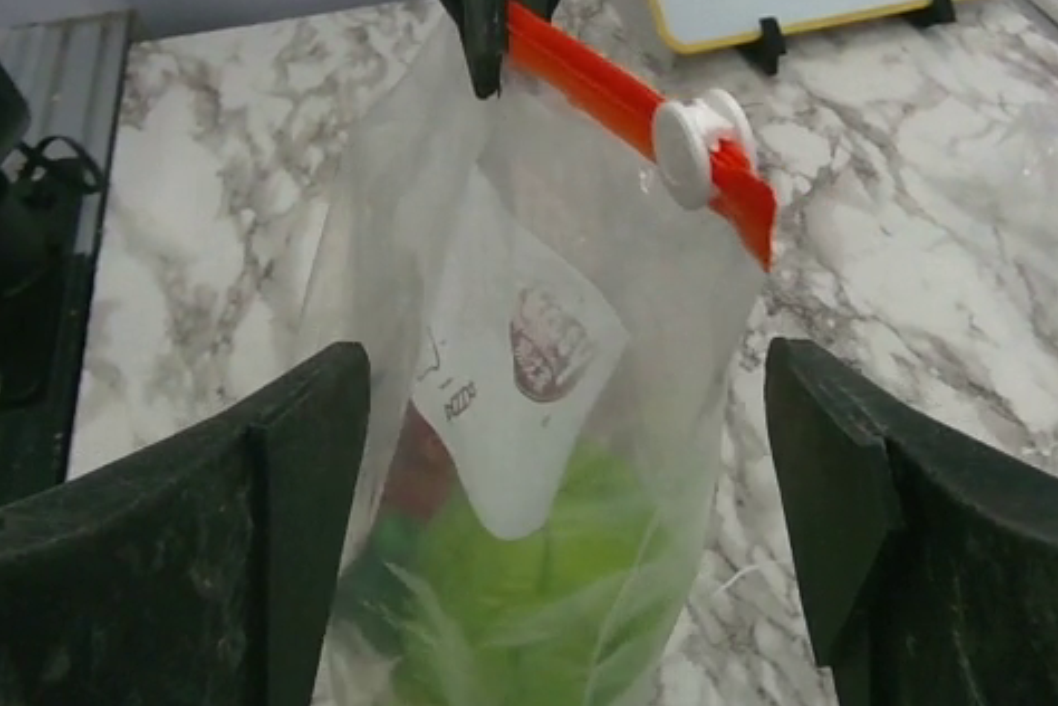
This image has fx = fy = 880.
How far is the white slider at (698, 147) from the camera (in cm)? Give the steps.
Physical span: about 1.4 cm
Edge pixels: (660, 167), (748, 123)
Span in pixels = sqrt((748 - 660)^2 + (167 - 123)^2) = 98 px
Depth = focal length * physical span / span in pixels = 880 * 1.4 / 98 = 12.6 cm
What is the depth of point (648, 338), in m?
0.146
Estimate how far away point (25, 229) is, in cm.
49.7
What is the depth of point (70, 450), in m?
0.443
